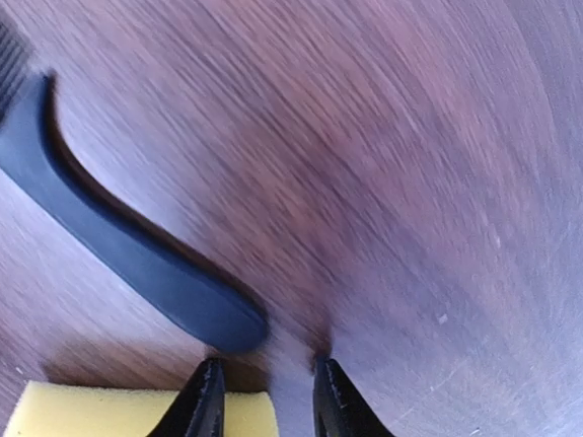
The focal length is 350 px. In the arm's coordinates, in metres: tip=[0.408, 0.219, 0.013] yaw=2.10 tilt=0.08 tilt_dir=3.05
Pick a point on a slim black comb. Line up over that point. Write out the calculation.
Slim black comb: at (0, 101)
Where the gripper would land: (269, 372)
Gap right in the image ≈ -0.061 m
Gap up in the image ≈ 0.082 m
Image right, in the arm's axes = (cos(yaw), sin(yaw)) = (cos(2.10), sin(2.10)) = (-0.505, 0.863)
Image up, in the arm's axes = (-sin(yaw), cos(yaw)) = (-0.863, -0.505)
Move = gap right · image right + gap up · image up = -0.061 · (-0.505, 0.863) + 0.082 · (-0.863, -0.505) = (-0.040, -0.094) m
Target = tip + move = (0.408, 0.219) + (-0.040, -0.094) = (0.368, 0.125) m
Distance to move = √((-0.040)² + (-0.094)²) = 0.102 m
Lined up before the move (within 0.02 m)? 0.102 ≥ 0.02, so no
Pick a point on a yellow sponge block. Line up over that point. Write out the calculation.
Yellow sponge block: at (52, 411)
Where the gripper would land: (269, 372)
Gap right in the image ≈ -0.069 m
Gap up in the image ≈ -0.006 m
Image right, in the arm's axes = (cos(yaw), sin(yaw)) = (cos(2.10), sin(2.10)) = (-0.505, 0.863)
Image up, in the arm's axes = (-sin(yaw), cos(yaw)) = (-0.863, -0.505)
Move = gap right · image right + gap up · image up = -0.069 · (-0.505, 0.863) + (-0.006) · (-0.863, -0.505) = (0.040, -0.057) m
Target = tip + move = (0.408, 0.219) + (0.040, -0.057) = (0.448, 0.162) m
Distance to move = √(0.040² + (-0.057)²) = 0.070 m
Lined up before the move (within 0.02 m)? 0.070 ≥ 0.02, so no
